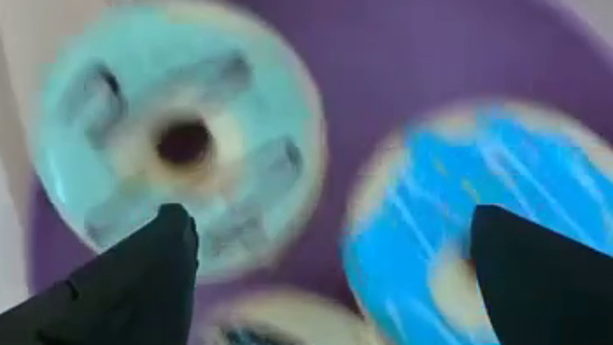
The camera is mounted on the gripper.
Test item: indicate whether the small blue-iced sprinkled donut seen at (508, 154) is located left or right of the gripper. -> right
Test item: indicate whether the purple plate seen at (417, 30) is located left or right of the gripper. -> right
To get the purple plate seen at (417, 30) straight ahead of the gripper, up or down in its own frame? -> up
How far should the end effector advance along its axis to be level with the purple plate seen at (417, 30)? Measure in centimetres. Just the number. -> 7.7
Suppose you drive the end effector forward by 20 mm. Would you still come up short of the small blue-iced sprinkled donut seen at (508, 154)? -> Yes.
